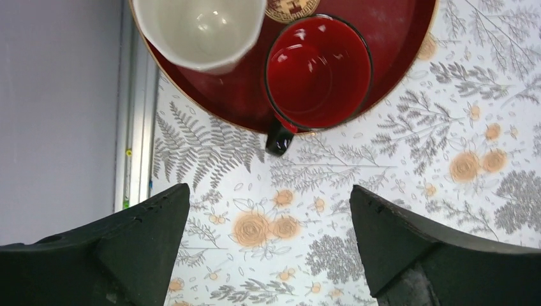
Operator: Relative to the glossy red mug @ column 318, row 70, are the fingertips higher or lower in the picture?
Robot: lower
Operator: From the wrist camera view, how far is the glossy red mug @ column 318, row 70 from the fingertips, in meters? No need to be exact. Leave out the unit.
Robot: 0.19
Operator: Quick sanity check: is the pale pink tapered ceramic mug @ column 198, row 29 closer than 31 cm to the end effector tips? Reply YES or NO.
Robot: YES
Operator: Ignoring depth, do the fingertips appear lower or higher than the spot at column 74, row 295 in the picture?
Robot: higher
